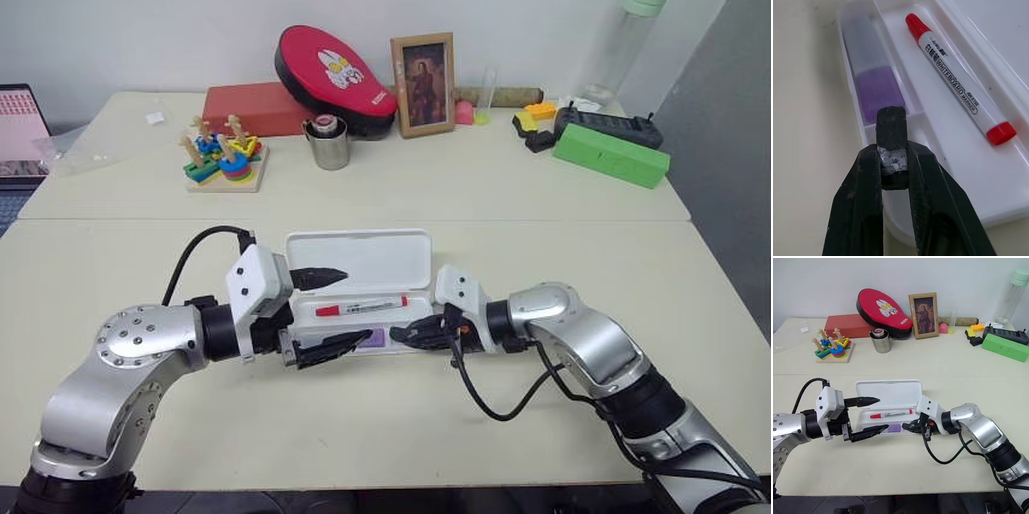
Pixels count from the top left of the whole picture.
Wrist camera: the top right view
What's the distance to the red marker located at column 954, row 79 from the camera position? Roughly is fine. 15 cm
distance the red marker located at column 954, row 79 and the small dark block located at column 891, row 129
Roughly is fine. 8 cm
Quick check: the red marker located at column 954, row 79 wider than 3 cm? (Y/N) N
